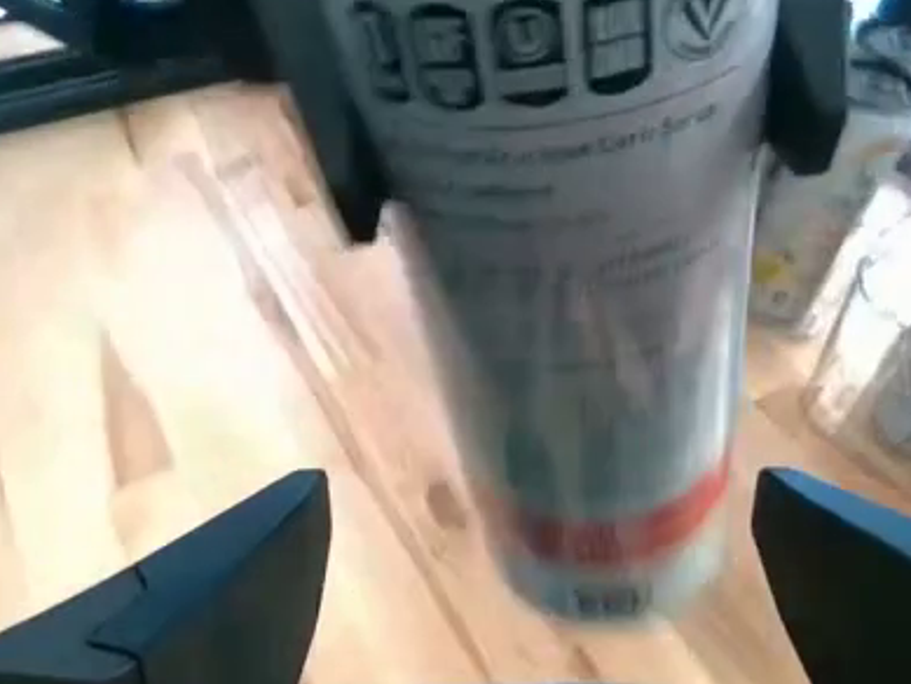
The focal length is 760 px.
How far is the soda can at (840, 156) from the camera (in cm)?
44.0
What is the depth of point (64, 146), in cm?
57.5
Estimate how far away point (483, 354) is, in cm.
11.0
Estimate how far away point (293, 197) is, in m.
0.553
